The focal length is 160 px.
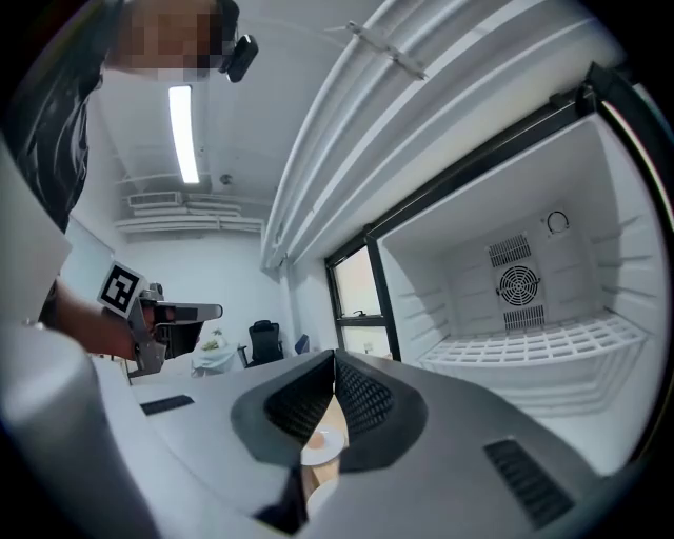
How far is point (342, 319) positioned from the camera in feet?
6.260

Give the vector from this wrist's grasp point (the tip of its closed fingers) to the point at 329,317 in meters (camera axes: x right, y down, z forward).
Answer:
(-0.090, 0.533, 1.903)

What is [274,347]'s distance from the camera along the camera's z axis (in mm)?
2270

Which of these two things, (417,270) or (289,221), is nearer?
(417,270)

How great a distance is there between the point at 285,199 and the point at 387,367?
53.76 inches

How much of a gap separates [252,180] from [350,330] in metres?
2.564

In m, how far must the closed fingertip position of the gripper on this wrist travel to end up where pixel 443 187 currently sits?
0.232

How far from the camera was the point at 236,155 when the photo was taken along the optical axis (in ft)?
5.195

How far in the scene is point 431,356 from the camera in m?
0.247

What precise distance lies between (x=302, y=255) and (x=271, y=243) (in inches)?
19.05

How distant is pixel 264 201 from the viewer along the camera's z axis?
8.335 feet

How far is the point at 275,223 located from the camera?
1510 millimetres

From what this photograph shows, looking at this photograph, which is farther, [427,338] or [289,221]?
[289,221]

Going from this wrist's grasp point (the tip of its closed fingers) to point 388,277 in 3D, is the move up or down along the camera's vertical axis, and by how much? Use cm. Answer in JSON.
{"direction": "up", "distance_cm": 4.4}

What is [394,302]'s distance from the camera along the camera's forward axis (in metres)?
0.260

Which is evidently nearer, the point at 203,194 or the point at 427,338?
the point at 427,338

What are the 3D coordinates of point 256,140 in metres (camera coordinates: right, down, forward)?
(-0.972, -1.601, 1.479)

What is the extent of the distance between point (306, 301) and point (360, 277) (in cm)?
88.6

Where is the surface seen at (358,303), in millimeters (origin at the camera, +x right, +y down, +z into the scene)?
(240, 345, 1710)

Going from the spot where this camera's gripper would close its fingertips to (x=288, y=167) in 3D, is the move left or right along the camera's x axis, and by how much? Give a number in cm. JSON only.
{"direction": "left", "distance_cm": 31.6}

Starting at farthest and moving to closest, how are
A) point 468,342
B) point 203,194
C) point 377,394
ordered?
1. point 203,194
2. point 468,342
3. point 377,394

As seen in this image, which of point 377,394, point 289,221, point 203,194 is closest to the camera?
point 377,394

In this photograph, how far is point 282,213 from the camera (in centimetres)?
136.4

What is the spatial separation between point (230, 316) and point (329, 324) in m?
1.596

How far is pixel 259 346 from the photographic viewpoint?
2.197 metres

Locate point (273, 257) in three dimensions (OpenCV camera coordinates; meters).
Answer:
(-0.965, -0.226, 2.320)

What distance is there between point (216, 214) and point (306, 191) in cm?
193.7
